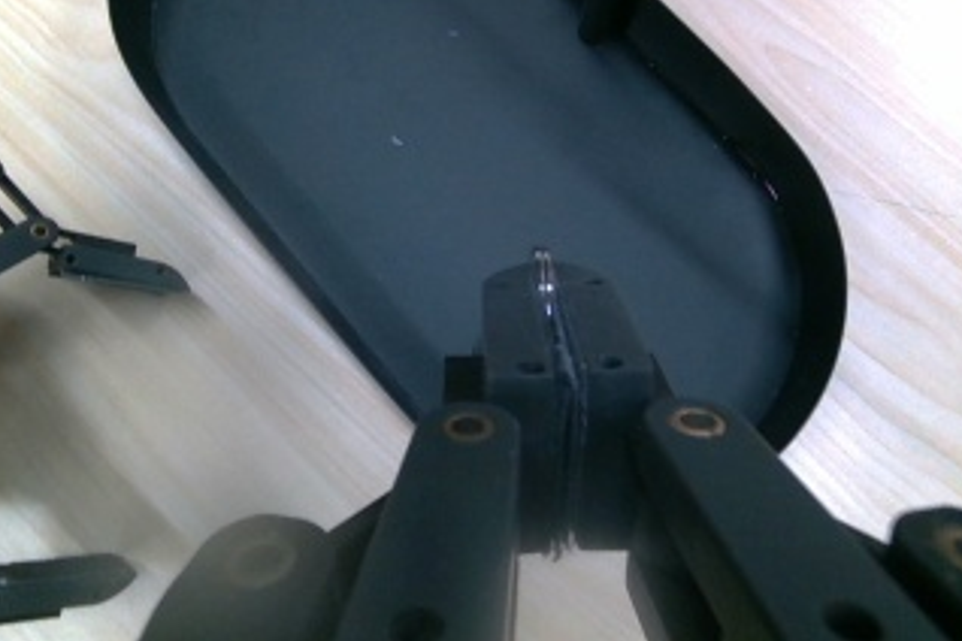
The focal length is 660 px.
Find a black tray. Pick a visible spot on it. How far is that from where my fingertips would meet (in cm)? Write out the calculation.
Where the fingertips would meet: at (535, 319), depth ≈ 11.2 cm
Black tray: at (425, 137), depth ≈ 24.7 cm
Ahead = object depth − fingertip depth = 24.7 − 11.2 = 13.5 cm
Right of the fingertips ≈ -3.1 cm
Down from the fingertips ≈ -6.0 cm
Total distance = √(ahead² + right² + down²) = √(13.5² + (-3.1)² + (-6.0)²) = 15.1 cm
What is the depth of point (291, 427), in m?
0.233
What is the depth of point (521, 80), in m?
0.251
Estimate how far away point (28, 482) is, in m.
0.232
